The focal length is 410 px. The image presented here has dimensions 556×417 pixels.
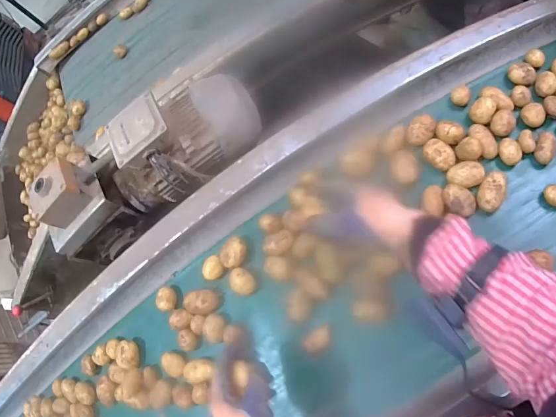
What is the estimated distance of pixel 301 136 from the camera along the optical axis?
59.7cm

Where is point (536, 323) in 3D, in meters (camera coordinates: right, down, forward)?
(0.208, 0.088, 0.271)

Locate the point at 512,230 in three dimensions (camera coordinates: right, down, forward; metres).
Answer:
(0.339, 0.023, 0.524)

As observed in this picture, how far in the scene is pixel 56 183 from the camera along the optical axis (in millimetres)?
536

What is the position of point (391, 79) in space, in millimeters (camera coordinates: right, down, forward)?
(159, -196, 568)

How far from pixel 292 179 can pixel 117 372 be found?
17.02 inches

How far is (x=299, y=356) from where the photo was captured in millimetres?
558

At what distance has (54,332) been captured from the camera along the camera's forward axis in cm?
66.5

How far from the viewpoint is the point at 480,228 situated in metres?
0.54

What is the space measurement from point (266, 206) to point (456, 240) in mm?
337

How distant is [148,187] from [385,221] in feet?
1.22

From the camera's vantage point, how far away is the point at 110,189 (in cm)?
63.6

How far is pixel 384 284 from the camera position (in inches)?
20.44

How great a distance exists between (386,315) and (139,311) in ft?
1.35

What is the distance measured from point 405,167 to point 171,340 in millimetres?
446

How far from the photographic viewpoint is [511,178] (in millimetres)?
538

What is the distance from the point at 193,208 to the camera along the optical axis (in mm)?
629
